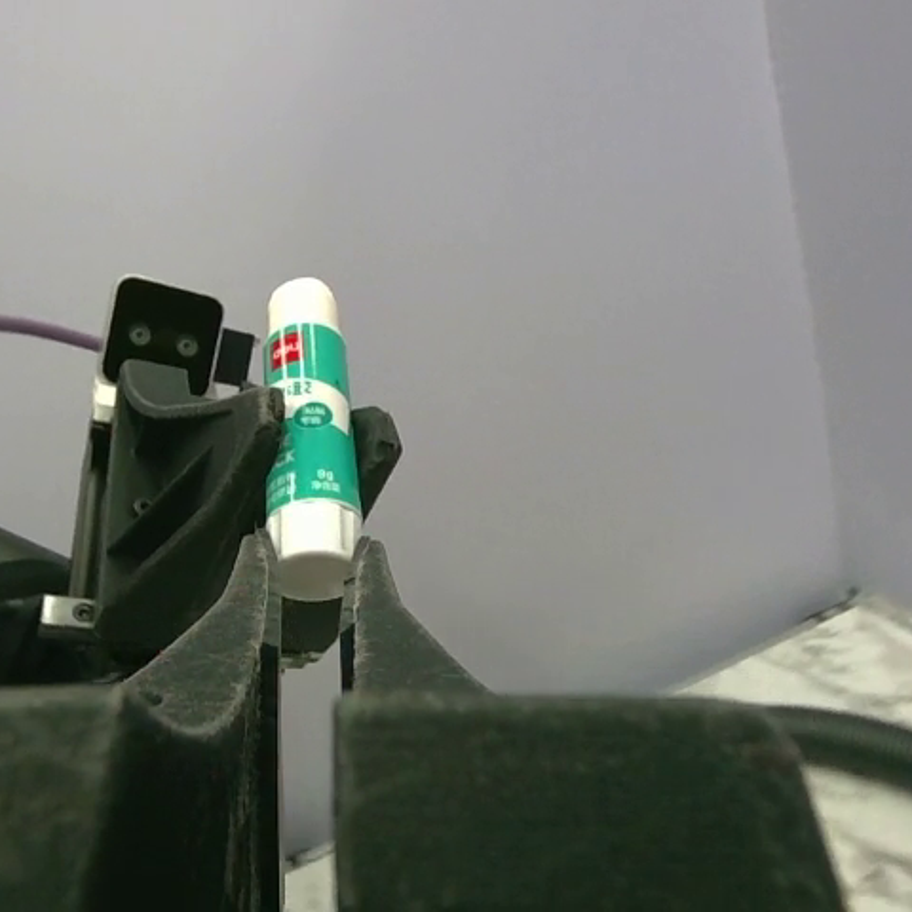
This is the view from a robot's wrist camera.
So if I just push forward from here, do I pass within 2.8 centimeters of the glue stick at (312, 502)?
A: Yes
B: No
A
